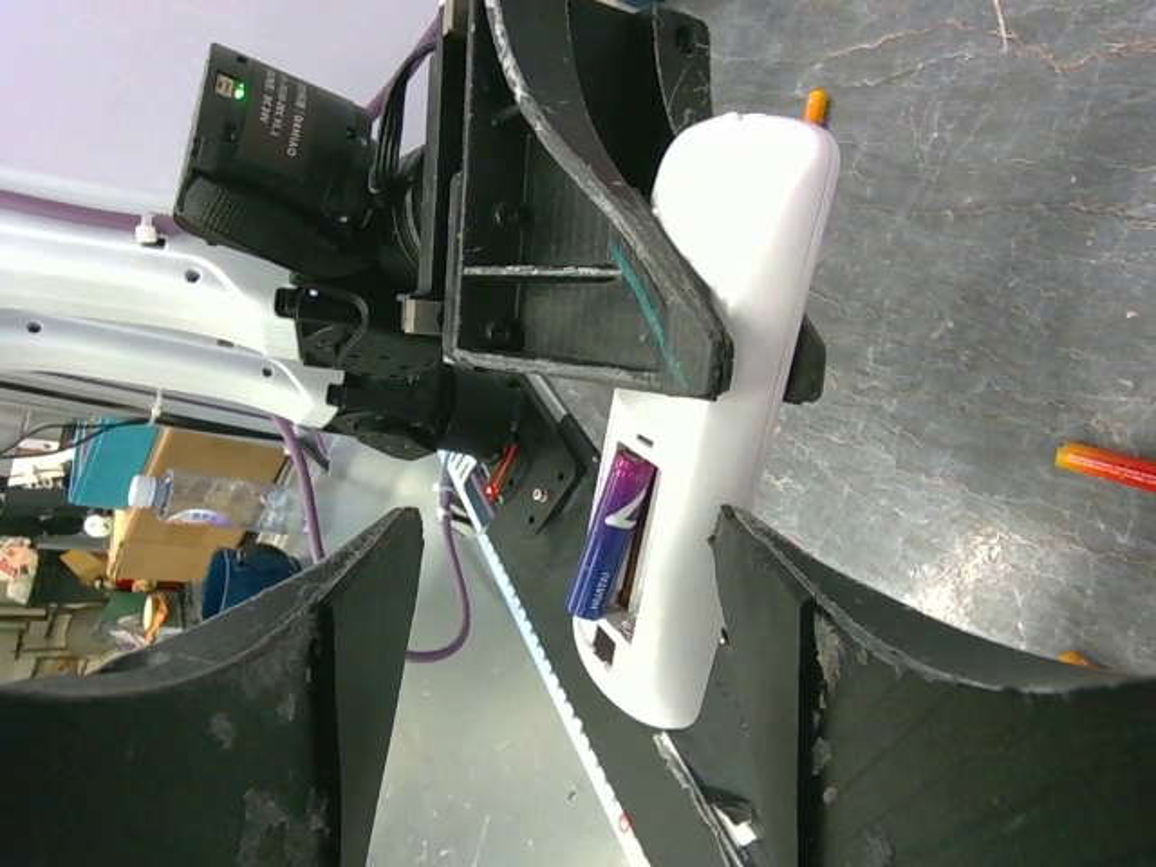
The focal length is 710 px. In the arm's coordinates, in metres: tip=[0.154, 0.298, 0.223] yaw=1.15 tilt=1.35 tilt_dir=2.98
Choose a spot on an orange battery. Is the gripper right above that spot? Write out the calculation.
Orange battery: pixel (1133, 470)
Going straight down, the gripper lands at: (649, 537)
Gap right in the picture ≈ 0.068 m
Gap up in the picture ≈ 0.035 m
Picture right, in the arm's axes = (cos(yaw), sin(yaw)) = (cos(1.15), sin(1.15)) = (0.408, 0.913)
Picture up, in the arm's axes = (-sin(yaw), cos(yaw)) = (-0.913, 0.408)
Move = gap right × picture right + gap up × picture up = 0.068 × (0.408, 0.913) + 0.035 × (-0.913, 0.408) = (-0.004, 0.076) m
New position = tip + move = (0.154, 0.298) + (-0.004, 0.076) = (0.150, 0.374) m
Length of the move = √((-0.004)² + 0.076²) = 0.076 m
Lined up (within 0.02 m)? 0.076 ≥ 0.02, so no
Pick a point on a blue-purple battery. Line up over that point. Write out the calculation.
Blue-purple battery: pixel (633, 474)
Going straight down, the gripper lands at: (649, 537)
Gap right in the picture ≈ 0.001 m
Gap up in the picture ≈ 0.014 m
Picture right, in the arm's axes = (cos(yaw), sin(yaw)) = (cos(1.15), sin(1.15)) = (0.408, 0.913)
Picture up, in the arm's axes = (-sin(yaw), cos(yaw)) = (-0.913, 0.408)
Move = gap right × picture right + gap up × picture up = 0.001 × (0.408, 0.913) + 0.014 × (-0.913, 0.408) = (-0.012, 0.007) m
New position = tip + move = (0.154, 0.298) + (-0.012, 0.007) = (0.142, 0.305) m
Length of the move = √((-0.012)² + 0.007²) = 0.014 m
Lined up to begin with (within 0.02 m)? 0.014 < 0.02, so yes
